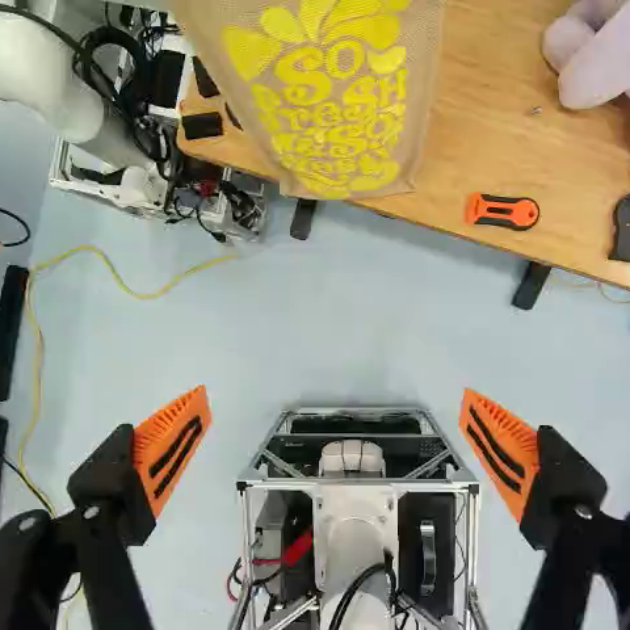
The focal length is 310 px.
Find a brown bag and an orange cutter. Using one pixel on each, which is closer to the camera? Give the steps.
Brown bag: at (328, 79), depth ≈ 28.2 cm
Orange cutter: at (515, 213), depth ≈ 48.6 cm
Compare the depths: 28.2 < 48.6
Closer to the camera: brown bag
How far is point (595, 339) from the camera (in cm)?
114.8
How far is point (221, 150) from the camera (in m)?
0.523
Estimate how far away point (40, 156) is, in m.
1.292
